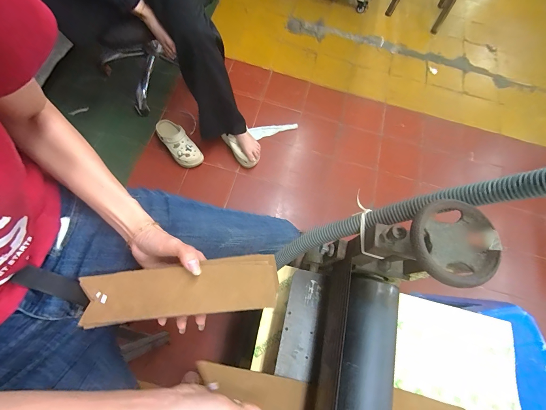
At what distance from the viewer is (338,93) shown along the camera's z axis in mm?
1298

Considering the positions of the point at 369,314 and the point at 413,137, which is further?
the point at 413,137

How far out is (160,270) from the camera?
326mm

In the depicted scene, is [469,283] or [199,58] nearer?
[469,283]

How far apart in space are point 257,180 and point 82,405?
91.5 cm

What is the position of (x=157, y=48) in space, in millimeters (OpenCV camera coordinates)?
(-474, -640, 1107)

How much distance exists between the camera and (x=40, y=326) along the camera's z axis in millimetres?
328

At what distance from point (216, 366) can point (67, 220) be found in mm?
283

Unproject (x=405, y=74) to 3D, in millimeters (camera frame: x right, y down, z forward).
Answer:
(663, -651, 1351)

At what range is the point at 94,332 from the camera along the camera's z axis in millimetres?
392

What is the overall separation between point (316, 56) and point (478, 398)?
1.466 m

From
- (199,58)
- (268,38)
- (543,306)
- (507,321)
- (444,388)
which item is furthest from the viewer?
(268,38)

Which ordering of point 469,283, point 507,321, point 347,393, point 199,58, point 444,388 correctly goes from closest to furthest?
point 469,283 → point 347,393 → point 444,388 → point 507,321 → point 199,58

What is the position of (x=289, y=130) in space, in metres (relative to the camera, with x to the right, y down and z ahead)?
(0.075, -0.343, 1.237)

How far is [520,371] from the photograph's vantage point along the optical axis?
55.1cm

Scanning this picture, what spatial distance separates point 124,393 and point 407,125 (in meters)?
1.380

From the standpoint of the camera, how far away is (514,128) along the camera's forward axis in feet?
4.298

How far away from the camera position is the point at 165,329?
927 mm

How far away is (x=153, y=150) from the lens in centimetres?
111.9

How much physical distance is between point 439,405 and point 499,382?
15.7 cm

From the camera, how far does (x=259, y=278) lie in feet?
1.177

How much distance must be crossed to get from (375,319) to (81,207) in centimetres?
43.2
